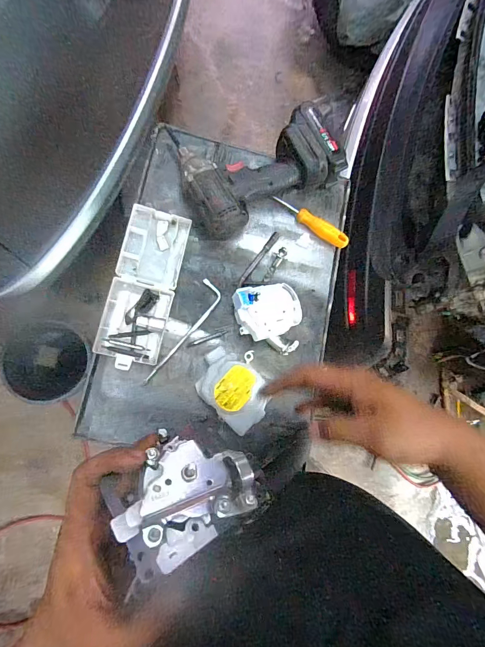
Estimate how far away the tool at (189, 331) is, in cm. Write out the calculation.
Edge pixels: (207, 279), (146, 384)
Physical size parallel to the image plane ≈ 17.8 cm
Size in the image = √((207 - 146)² + (384 - 279)²) = 121 px
Focal length ≈ 350 px
Distance from the camera = focal length · physical size / size in the image = 350 · 17.8 / 121 = 51.5 cm
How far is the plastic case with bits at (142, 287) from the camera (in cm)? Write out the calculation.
Edge pixels: (165, 212), (121, 370)
Physical size parallel to the image plane ≈ 23.6 cm
Size in the image = √((165 - 121)² + (370 - 212)²) = 164 px
Distance from the camera = focal length · physical size / size in the image = 350 · 23.6 / 164 = 50.4 cm
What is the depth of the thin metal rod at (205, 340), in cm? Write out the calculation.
Edge pixels: (187, 345), (227, 332)
Physical size parallel to the image plane ≈ 6.3 cm
Size in the image = √((227 - 187)² + (345 - 332)²) = 42 px
Distance from the camera = focal length · physical size / size in the image = 350 · 6.3 / 42 = 52.5 cm
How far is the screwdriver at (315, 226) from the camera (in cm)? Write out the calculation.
Edge pixels: (273, 196), (347, 246)
Physical size parallel to the image plane ≈ 14.2 cm
Size in the image = √((347 - 273)² + (246 - 196)²) = 89 px
Distance from the camera = focal length · physical size / size in the image = 350 · 14.2 / 89 = 55.8 cm
